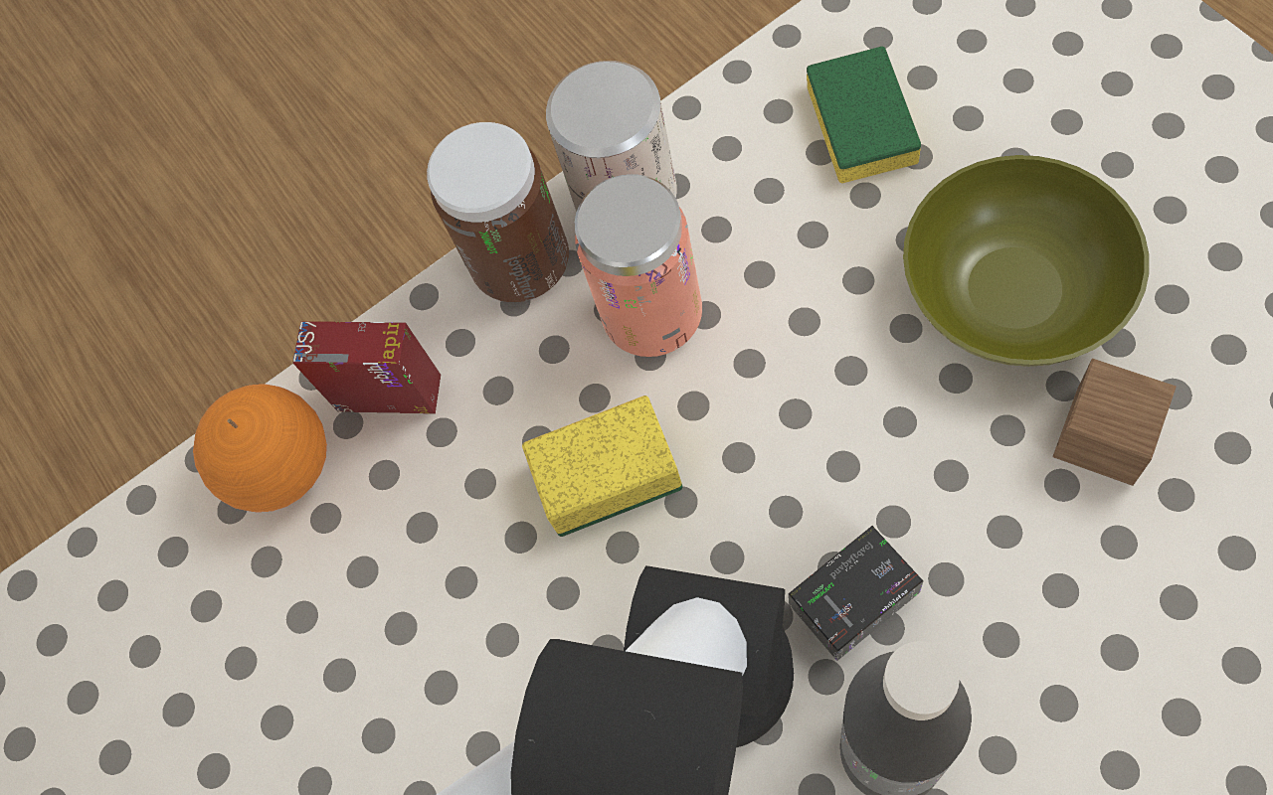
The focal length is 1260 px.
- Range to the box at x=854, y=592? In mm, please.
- About 742 millimetres from the camera.
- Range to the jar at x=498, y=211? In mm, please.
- About 774 millimetres from the camera.
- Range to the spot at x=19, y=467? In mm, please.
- About 1910 millimetres from the camera.
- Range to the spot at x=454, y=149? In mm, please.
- About 789 millimetres from the camera.
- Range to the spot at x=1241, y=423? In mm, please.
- About 780 millimetres from the camera.
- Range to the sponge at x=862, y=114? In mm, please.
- About 875 millimetres from the camera.
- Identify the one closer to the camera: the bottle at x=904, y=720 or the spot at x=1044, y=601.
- The bottle at x=904, y=720 is nearer.
